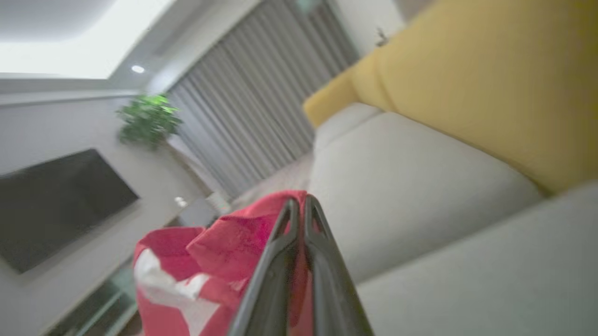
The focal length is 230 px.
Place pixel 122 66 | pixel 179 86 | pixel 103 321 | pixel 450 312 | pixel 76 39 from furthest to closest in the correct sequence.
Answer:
pixel 179 86, pixel 122 66, pixel 76 39, pixel 103 321, pixel 450 312

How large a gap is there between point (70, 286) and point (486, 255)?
2.629 m

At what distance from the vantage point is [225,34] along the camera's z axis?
123.45 inches

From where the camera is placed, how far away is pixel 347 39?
3.004 metres

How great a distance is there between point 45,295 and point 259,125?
2921mm

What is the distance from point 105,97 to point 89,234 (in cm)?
190.3

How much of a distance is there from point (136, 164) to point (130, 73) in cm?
130.4

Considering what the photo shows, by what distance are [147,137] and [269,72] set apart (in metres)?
1.844

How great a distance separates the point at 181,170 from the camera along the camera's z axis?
134.05 inches

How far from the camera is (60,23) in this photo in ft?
6.564

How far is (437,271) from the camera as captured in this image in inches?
12.71

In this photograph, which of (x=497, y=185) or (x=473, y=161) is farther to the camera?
(x=473, y=161)

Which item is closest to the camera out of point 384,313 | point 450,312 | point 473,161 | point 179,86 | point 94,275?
point 450,312

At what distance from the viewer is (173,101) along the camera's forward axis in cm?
355.9

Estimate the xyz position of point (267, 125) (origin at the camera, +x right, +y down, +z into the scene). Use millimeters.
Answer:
(-487, -944, 3548)

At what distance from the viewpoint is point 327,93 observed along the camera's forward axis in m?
2.496

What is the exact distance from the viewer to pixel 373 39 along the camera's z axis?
82.06 inches

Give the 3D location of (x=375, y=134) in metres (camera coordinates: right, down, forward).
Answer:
(0.344, -0.240, 1.044)

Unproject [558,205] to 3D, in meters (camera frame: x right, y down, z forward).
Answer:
(0.353, 0.025, 0.297)

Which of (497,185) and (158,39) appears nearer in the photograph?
(497,185)

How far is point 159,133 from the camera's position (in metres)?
3.030

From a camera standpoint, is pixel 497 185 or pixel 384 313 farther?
pixel 497 185

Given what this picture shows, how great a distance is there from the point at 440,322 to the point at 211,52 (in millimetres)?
3898
